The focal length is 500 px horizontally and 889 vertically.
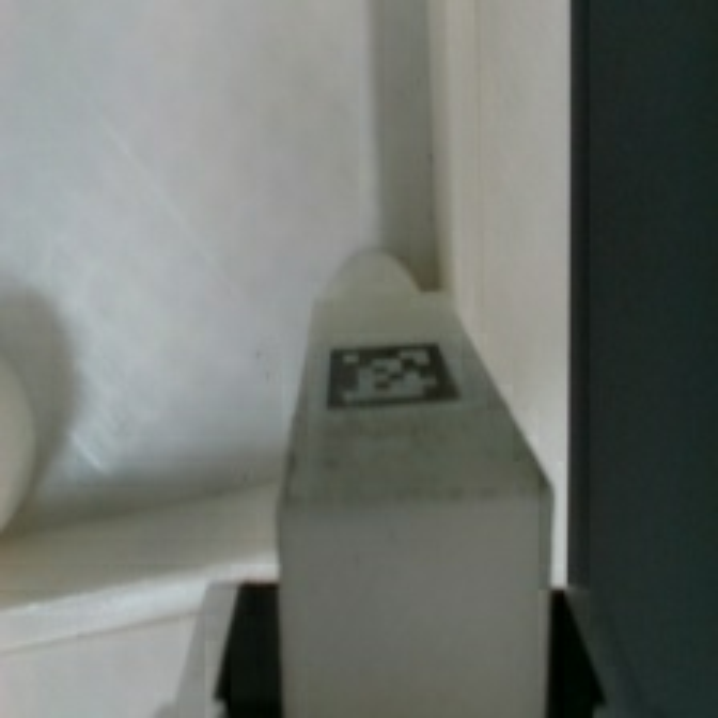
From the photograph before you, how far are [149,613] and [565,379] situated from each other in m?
0.11

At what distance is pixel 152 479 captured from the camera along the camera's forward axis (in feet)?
0.49

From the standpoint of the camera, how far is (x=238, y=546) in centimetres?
13.2

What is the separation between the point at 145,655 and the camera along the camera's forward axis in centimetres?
13.0

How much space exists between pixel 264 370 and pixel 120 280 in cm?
4.1

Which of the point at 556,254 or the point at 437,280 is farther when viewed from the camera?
the point at 437,280

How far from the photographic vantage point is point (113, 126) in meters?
0.13

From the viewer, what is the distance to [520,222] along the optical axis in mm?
117

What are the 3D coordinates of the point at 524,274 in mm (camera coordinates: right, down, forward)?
(37, -10, 119)

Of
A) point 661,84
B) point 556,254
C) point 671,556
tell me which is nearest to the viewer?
point 556,254

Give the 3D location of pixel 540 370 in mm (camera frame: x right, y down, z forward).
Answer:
(43, 2, 123)

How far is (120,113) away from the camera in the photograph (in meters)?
0.13

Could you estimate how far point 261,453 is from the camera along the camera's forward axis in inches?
5.85

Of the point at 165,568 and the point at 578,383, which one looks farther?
the point at 578,383

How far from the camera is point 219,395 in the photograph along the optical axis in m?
0.15

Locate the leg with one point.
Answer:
[405,482]

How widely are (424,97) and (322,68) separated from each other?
2.8 centimetres

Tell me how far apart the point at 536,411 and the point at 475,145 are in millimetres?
40
